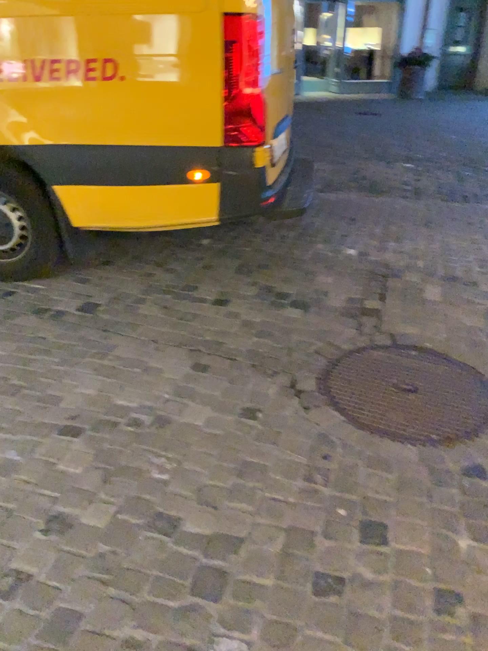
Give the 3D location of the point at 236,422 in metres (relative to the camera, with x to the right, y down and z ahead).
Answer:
(-0.03, 0.40, 2.06)

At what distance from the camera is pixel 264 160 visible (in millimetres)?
2674

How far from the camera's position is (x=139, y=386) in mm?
2279

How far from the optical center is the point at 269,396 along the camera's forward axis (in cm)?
222

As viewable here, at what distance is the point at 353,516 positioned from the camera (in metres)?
1.64

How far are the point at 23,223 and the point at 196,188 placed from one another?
3.44 feet

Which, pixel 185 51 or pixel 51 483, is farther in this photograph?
pixel 185 51

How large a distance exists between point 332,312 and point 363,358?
1.45ft

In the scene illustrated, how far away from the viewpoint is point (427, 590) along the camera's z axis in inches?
55.4

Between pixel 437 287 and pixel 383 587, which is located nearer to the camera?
pixel 383 587

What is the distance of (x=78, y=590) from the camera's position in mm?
1400

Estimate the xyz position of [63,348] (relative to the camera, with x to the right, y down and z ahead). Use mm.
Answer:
(-849, 142, 2553)

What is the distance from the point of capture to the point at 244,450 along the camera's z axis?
1.92 meters

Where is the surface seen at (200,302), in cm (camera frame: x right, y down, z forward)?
(-23, -9, 297)

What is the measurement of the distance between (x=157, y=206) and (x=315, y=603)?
6.83ft

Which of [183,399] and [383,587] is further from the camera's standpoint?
[183,399]

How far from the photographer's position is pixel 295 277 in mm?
3256

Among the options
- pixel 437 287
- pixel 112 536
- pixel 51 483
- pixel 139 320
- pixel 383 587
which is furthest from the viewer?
pixel 437 287

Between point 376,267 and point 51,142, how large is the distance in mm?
2013

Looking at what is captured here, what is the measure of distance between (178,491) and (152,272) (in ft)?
6.02

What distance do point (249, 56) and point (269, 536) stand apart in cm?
202

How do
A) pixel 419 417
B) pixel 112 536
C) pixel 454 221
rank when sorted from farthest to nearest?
1. pixel 454 221
2. pixel 419 417
3. pixel 112 536

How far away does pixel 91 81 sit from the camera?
260 cm
